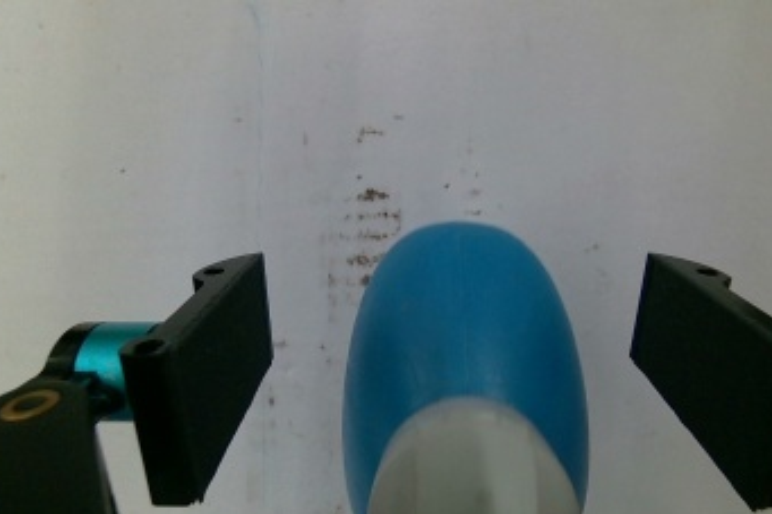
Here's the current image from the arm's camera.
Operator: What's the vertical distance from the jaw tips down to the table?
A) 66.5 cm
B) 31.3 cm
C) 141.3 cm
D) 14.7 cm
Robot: D)
